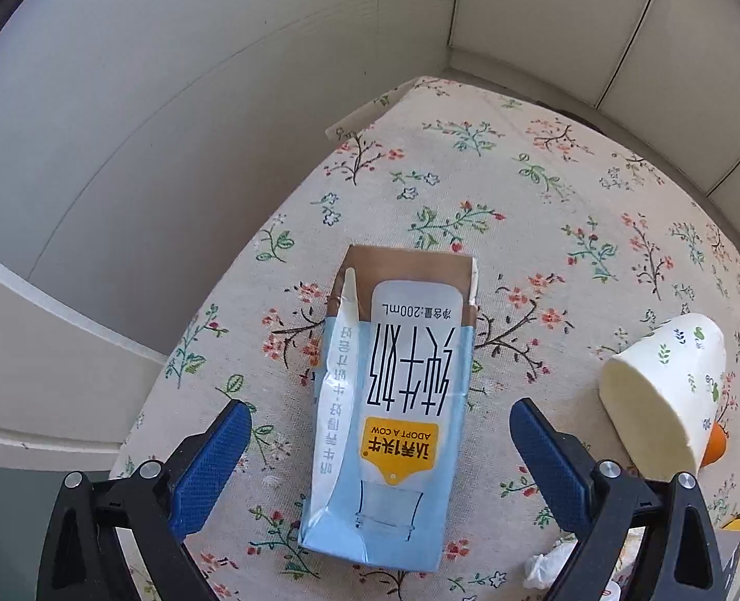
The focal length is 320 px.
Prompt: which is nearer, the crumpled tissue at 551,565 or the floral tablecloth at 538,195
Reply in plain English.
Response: The crumpled tissue, I think.

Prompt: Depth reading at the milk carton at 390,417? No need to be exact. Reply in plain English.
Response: It's roughly 10 centimeters from the lens.

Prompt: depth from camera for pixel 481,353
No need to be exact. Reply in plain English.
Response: Roughly 14 centimeters from the viewpoint.

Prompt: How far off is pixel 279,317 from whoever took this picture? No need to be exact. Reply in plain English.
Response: 15 centimeters.

